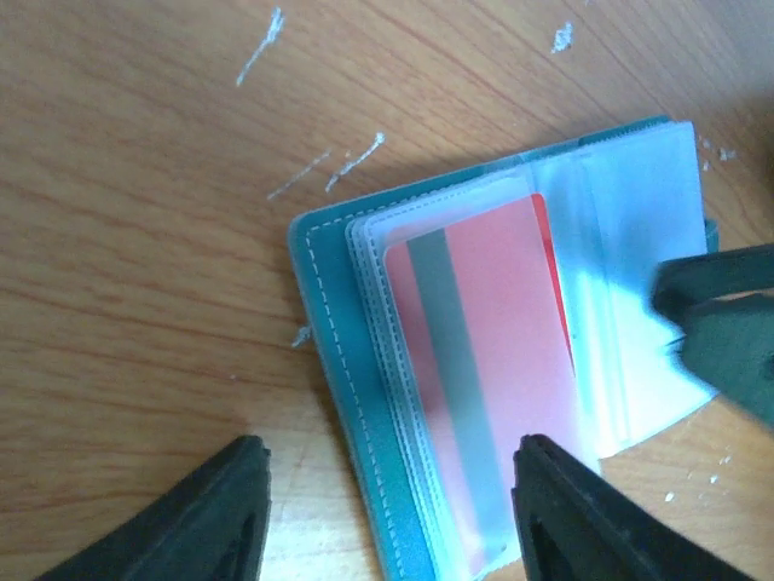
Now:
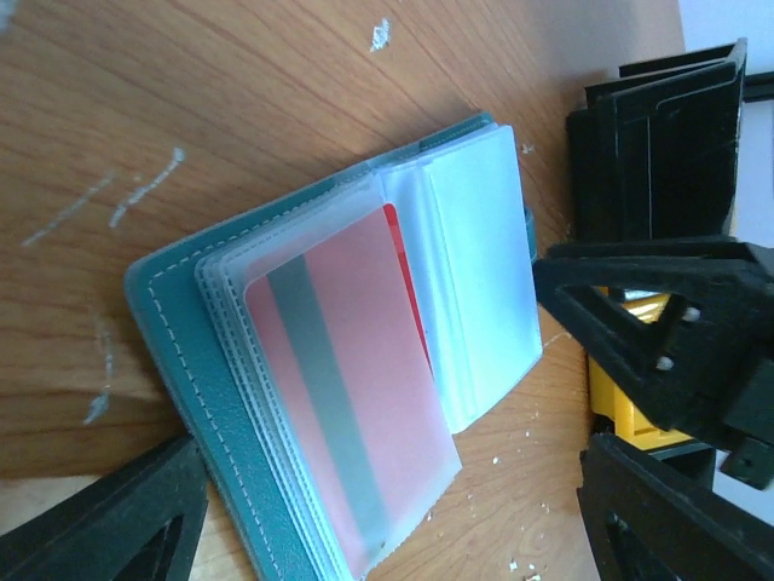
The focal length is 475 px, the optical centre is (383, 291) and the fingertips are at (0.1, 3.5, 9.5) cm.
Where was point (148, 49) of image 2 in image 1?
[364, 53]
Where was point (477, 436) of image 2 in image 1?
[645, 461]
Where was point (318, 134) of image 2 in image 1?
[497, 127]
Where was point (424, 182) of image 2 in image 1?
[579, 176]
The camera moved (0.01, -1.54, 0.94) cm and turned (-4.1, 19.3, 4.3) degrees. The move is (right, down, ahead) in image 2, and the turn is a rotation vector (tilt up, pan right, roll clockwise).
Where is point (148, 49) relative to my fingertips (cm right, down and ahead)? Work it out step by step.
Same point in image 1: (364, 53)
Lens distortion: small
With the camera's turn undone = (364, 53) rotated by (4.1, -19.3, -4.3) degrees = (168, -5)
Shift in y = -5 - 49 = -54 px
Pixels from centre = -5 - 291 = -296 px
Depth = (focal length * move down - pixels from centre * move ahead) / shift = (475 * (-1.54) - (-296) * 0.94) / (-54) = (-731.5 - (-278.24)) / (-54) = -453.26 / (-54) = 8.4 cm
Right of the camera = (x - centre x) * depth / focal length = (148 - 383) * 8.4 / 475 = -4.2 cm
Down from the camera = (y - centre y) * depth / focal length = (49 - 291) * 8.4 / 475 = -4.3 cm
From the fingertips = (right, down, depth) - fingertips = (-4.2, -4.3, 8.4) - (0.1, 3.5, 9.5) = (-4.3, -7.8, -1.1) cm
Would the fingertips close on that exact spot? no
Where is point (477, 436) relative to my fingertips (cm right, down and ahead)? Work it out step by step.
Same point in image 1: (645, 461)
Lens distortion: small
With the camera's turn undone = (645, 461) rotated by (4.1, -19.3, -4.3) degrees = (469, 395)
Shift in y = 395 - 436 = -41 px
Pixels from centre = 395 - 291 = 104 px
Depth = (focal length * move down - pixels from centre * move ahead) / shift = (475 * (-1.54) - 104 * 0.94) / (-41) = (-731.5 - 97.76) / (-41) = -829.26 / (-41) = 20.2 cm
Right of the camera = (x - centre x) * depth / focal length = (477 - 383) * 20.2 / 475 = 4.0 cm
Down from the camera = (y - centre y) * depth / focal length = (436 - 291) * 20.2 / 475 = 6.2 cm
From the fingertips = (right, down, depth) - fingertips = (4.0, 6.2, 20.2) - (0.1, 3.5, 9.5) = (3.9, 2.7, 10.7) cm
Would the fingertips close on that exact spot? no
